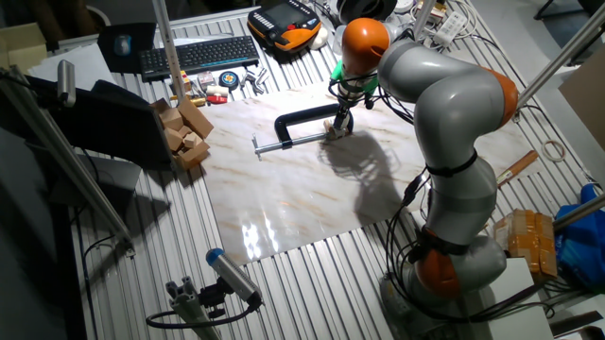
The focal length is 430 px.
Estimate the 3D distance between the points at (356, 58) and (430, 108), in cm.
37.2
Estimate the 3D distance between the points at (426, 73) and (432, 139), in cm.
18.5
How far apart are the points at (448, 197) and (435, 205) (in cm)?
4.7
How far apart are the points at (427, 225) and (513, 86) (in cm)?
34.3
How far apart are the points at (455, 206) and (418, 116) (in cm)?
21.2
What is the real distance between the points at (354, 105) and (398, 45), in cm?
37.5
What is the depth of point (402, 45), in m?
1.00
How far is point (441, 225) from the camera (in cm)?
93.5
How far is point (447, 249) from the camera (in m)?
0.93
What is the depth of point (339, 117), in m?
1.38
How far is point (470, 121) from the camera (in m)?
0.82
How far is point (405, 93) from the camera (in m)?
0.98
